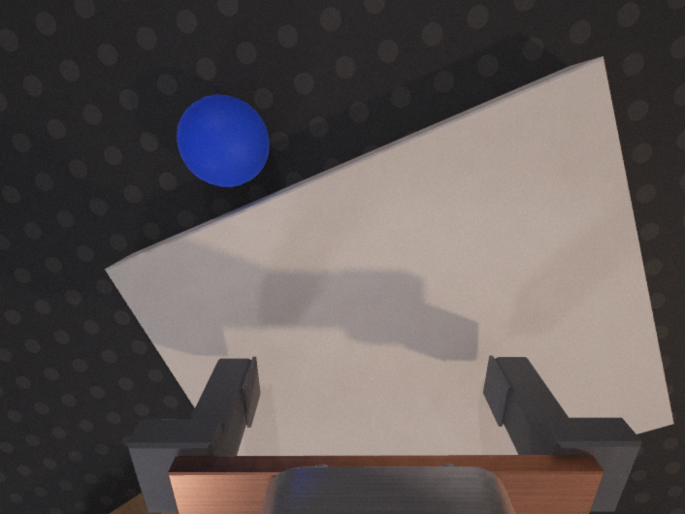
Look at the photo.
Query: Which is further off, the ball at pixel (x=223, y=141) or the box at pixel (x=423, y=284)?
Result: the box
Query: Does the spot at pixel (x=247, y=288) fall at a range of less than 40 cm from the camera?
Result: yes
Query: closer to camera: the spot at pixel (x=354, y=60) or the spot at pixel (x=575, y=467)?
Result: the spot at pixel (x=575, y=467)
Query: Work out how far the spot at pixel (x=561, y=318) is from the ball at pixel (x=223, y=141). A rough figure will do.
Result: approximately 15 cm
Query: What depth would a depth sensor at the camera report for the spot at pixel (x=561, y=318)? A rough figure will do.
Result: approximately 16 cm
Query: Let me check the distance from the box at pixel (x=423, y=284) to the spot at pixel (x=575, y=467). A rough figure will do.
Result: approximately 8 cm
